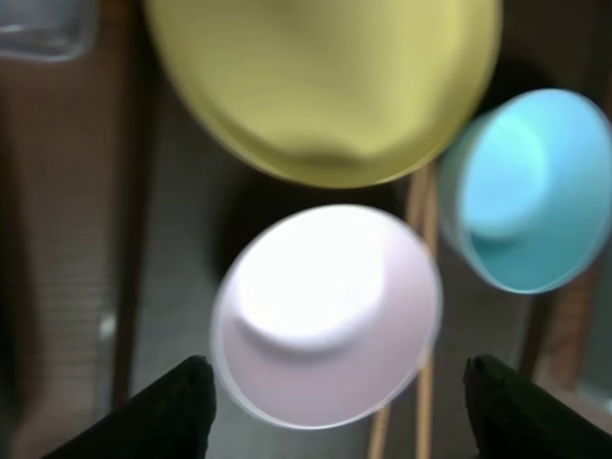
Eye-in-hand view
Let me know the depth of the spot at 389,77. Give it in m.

0.241

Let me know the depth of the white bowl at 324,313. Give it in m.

0.257

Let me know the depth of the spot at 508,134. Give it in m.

0.271

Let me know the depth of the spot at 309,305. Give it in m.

0.253

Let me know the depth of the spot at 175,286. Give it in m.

0.233

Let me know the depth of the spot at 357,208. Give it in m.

0.199

